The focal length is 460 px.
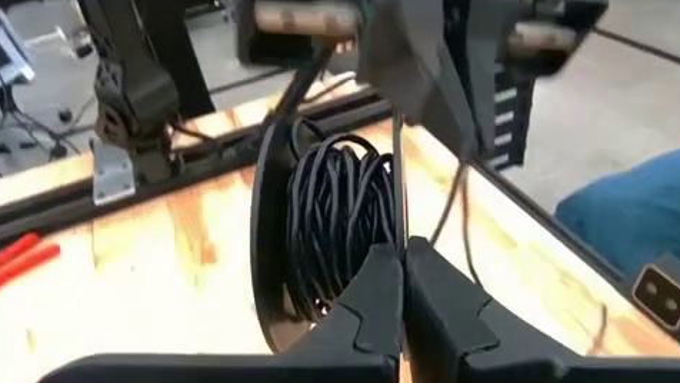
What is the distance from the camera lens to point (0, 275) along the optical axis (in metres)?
0.544

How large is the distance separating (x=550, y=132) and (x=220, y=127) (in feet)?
5.264

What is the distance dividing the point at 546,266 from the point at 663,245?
33.7cm

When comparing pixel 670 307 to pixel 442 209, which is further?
pixel 442 209

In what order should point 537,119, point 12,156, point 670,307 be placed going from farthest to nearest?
point 12,156, point 537,119, point 670,307

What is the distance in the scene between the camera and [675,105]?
1.939 metres

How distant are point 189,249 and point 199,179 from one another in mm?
127

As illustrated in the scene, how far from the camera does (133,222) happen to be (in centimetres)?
60.3

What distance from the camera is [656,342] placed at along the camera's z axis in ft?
1.241

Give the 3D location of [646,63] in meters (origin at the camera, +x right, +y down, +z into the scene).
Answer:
(1.554, -0.648, 2.247)

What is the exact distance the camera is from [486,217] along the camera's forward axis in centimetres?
52.3

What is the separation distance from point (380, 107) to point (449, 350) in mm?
667

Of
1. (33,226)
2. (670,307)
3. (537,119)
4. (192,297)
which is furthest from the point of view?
(537,119)

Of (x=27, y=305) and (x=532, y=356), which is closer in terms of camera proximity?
(x=532, y=356)

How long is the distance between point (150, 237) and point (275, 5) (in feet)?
1.468

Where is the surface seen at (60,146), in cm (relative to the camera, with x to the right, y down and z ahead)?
(-136.5, -22.1, 231.1)

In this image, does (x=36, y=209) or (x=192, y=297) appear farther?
(x=36, y=209)

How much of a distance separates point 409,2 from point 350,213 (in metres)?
0.123

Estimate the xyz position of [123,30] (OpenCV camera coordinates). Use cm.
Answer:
(-22.7, -16.9, 49.2)

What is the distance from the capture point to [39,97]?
2.828 m

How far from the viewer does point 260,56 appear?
21.3 cm

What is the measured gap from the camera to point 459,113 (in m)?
0.193

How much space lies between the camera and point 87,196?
634 millimetres
